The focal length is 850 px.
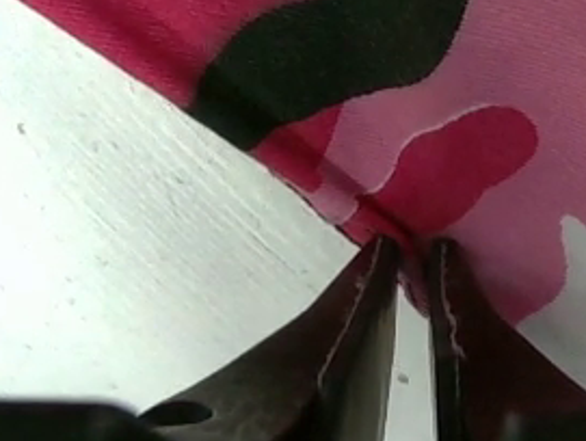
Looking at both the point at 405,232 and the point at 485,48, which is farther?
the point at 405,232

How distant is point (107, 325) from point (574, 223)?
0.366 ft

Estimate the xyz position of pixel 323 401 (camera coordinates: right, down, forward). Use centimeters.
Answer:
(0.3, 1.7, 8.2)

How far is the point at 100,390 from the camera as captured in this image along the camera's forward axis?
0.213 metres

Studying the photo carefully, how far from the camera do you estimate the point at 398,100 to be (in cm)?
12.7

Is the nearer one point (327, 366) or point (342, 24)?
point (327, 366)

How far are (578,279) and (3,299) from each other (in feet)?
0.437

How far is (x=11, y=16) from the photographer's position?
0.159m

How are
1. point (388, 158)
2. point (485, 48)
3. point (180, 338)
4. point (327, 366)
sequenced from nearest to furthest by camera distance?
point (327, 366) < point (485, 48) < point (388, 158) < point (180, 338)

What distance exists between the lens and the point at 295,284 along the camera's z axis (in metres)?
0.168

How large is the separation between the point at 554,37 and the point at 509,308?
52 mm

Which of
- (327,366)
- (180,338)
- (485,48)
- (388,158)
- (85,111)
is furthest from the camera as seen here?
(180,338)

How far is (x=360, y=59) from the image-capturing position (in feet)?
0.412

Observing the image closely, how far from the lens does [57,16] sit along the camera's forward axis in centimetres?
14.2

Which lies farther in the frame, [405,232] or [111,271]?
[111,271]

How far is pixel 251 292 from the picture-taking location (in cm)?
17.4

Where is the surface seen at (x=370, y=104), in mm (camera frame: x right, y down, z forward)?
(12, -18, 130)

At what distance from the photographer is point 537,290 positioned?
0.138 metres

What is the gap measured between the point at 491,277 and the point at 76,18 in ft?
0.261

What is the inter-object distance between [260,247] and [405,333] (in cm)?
3.2

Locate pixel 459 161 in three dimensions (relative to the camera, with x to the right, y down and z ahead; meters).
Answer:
(0.026, -0.009, 0.130)

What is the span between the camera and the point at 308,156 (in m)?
0.141
